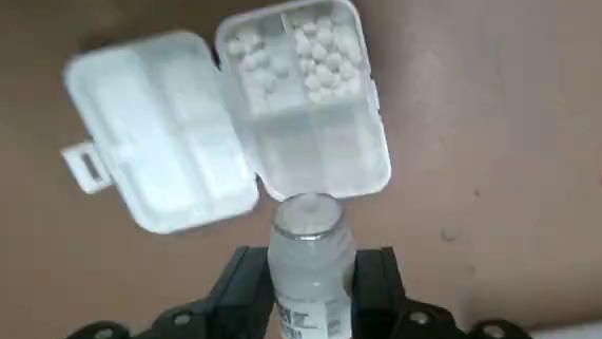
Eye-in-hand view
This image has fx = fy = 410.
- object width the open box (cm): 10
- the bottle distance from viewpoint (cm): 12
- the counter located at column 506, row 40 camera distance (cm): 22
